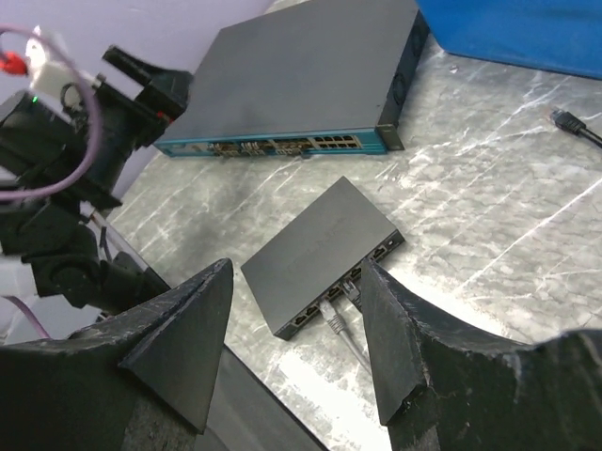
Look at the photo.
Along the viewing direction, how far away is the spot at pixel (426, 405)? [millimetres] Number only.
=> 66
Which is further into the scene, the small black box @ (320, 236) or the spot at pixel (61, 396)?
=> small black box @ (320, 236)
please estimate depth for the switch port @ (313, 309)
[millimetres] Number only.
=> 365
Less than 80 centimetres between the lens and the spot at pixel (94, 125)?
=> Yes.
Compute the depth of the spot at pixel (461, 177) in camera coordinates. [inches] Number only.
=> 14.5
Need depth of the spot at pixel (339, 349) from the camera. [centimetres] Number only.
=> 34.7
